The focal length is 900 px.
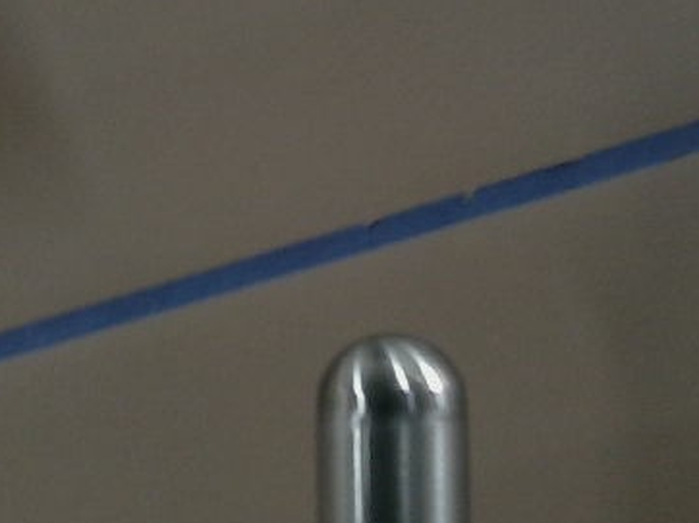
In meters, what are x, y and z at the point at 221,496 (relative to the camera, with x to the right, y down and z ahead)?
(-0.039, 0.072, 0.273)

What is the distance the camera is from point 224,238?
288mm

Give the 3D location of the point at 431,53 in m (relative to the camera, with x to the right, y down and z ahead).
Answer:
(0.026, -0.067, 0.291)

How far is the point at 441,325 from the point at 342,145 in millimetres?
66

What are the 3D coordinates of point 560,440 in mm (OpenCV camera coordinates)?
(62, 52, 262)

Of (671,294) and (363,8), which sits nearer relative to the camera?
(671,294)

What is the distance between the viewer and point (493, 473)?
26.3 cm

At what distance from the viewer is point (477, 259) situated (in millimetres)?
276

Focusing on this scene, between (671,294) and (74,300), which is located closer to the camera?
(671,294)

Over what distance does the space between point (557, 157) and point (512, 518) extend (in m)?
0.11

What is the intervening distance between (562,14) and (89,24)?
0.521ft

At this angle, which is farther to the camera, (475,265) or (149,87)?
(149,87)

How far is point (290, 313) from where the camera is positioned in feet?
0.92

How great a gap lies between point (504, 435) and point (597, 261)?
0.06m

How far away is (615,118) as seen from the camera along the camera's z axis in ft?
0.91

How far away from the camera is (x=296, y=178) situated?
0.29 m

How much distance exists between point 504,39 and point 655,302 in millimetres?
95

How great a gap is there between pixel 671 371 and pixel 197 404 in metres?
0.14

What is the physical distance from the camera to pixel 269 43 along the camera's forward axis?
30.0cm

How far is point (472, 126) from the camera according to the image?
284 mm

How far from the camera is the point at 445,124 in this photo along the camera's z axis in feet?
0.94
